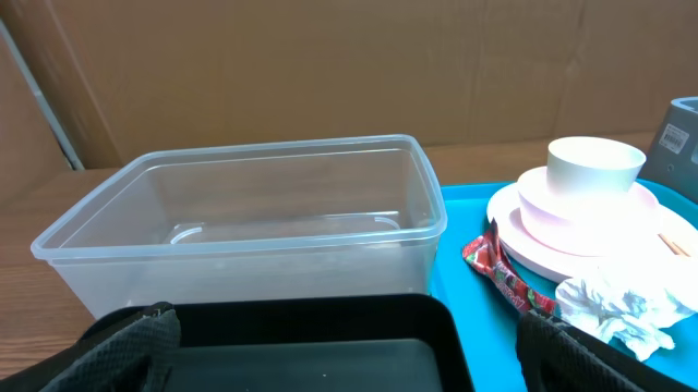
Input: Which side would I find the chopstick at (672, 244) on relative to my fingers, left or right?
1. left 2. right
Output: 2
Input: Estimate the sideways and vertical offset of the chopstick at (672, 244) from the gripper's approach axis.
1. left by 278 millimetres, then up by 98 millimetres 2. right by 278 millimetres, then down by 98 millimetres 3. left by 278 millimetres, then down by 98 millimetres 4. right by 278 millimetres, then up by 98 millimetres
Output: 2
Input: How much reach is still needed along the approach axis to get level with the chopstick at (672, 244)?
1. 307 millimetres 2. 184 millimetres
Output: 2
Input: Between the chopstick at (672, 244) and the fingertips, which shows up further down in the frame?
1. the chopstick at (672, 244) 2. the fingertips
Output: 2
